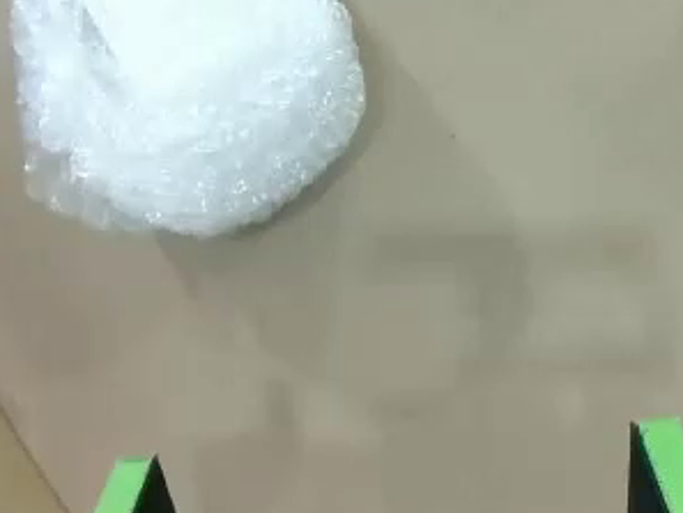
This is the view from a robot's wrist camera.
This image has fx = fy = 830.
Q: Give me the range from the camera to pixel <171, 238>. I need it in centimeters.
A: approx. 26.7 centimeters
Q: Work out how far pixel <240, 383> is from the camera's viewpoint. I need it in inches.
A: approx. 10.2 inches
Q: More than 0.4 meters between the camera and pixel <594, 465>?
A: no
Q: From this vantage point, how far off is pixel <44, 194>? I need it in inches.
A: approx. 8.6 inches
